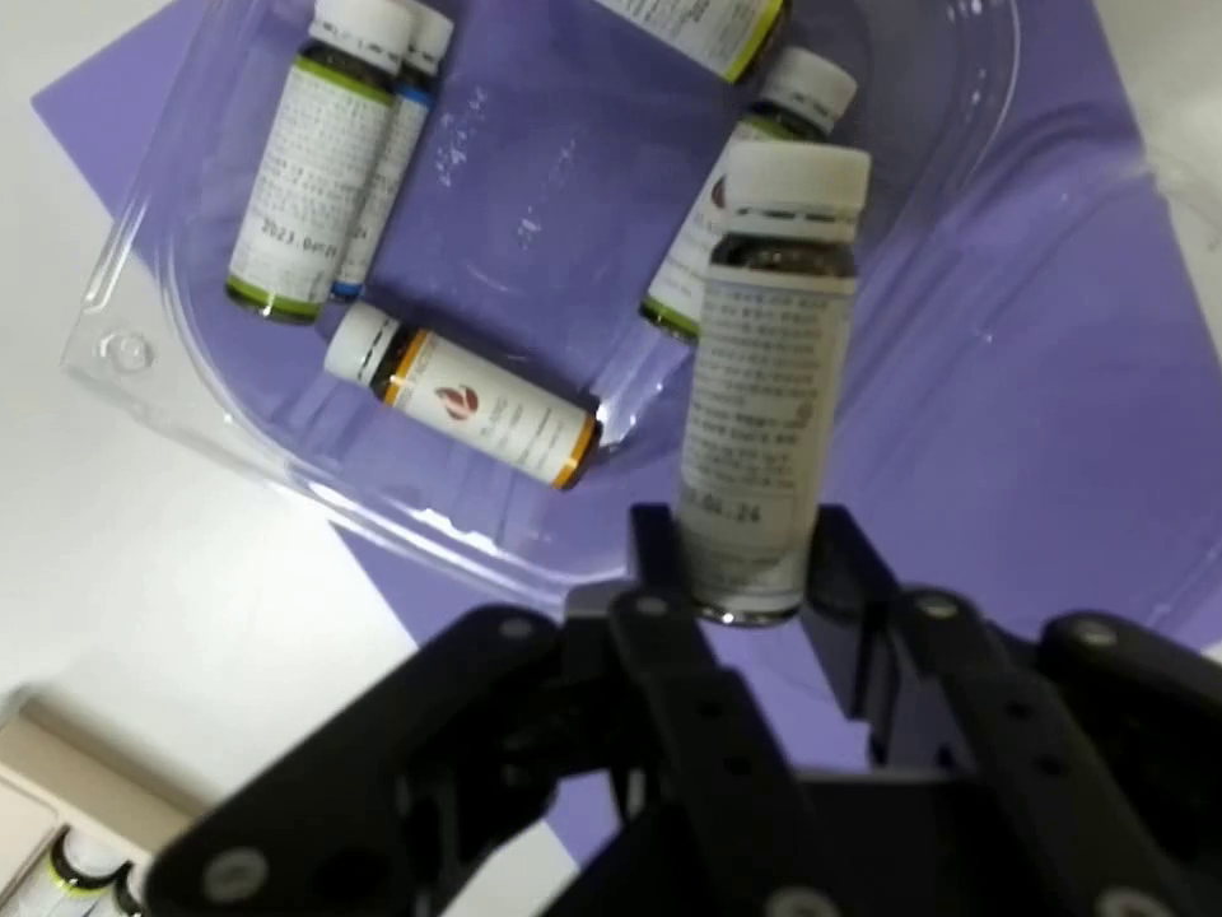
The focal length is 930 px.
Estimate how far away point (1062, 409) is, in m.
0.288
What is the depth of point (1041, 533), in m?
0.301
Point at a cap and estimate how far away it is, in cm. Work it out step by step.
Location: (808, 87)
Opposite edges: (772, 67), (846, 107)
Size in pixels = sqrt((846 - 772)**2 + (107 - 67)**2) = 84 px
Actual size ~ 2.2 cm
Distance from the camera = focal length * actual size / size in pixels = 930 * 2.2 / 84 = 24.4 cm
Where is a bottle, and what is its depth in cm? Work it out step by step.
Location: (329, 131)
Opposite edges: (268, 140), (371, 171)
Size in pixels = sqrt((371 - 268)**2 + (171 - 140)**2) = 108 px
Actual size ~ 2.4 cm
Distance from the camera = focal length * actual size / size in pixels = 930 * 2.4 / 108 = 20.7 cm
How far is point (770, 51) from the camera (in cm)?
24.5
